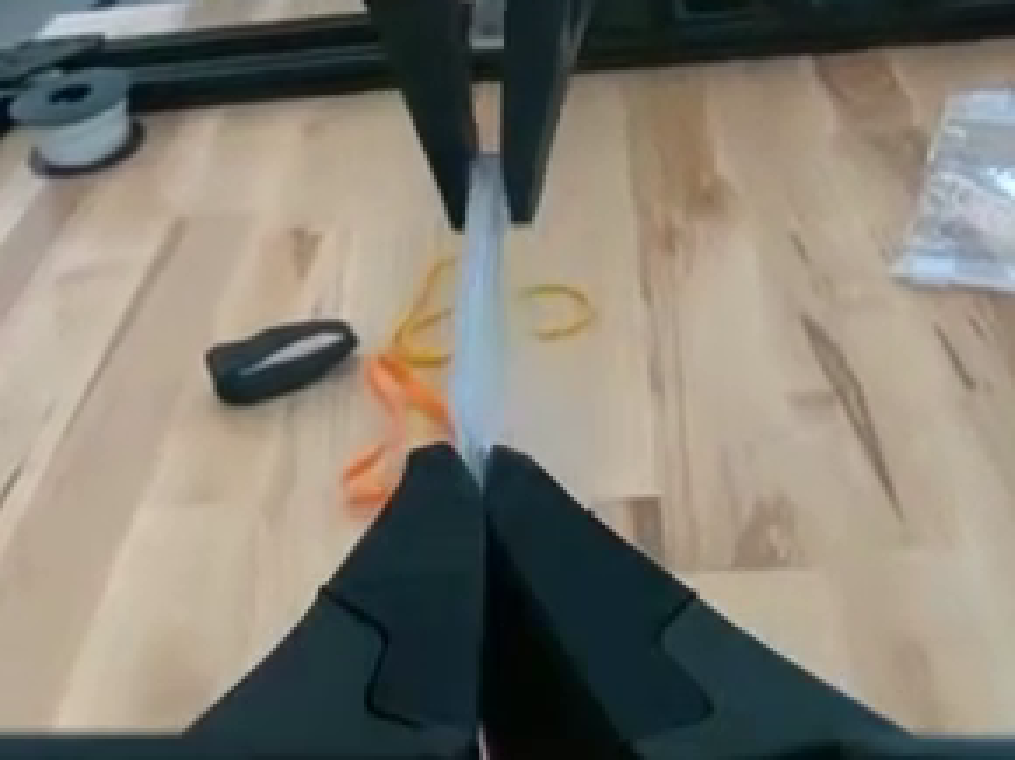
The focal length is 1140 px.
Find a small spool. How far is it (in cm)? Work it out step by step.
Position in the image: (71, 106)
Opposite edges: (34, 135), (128, 106)
Apparent span = √((128 − 34)² + (135 − 106)²) = 98 px
Actual span ≈ 5.2 cm
Distance = focal length × actual span ÷ apparent span = 1140 × 5.2 ÷ 98 = 60.5 cm
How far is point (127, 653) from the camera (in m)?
0.34
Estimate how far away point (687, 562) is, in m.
0.34
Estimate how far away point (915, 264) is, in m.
0.44
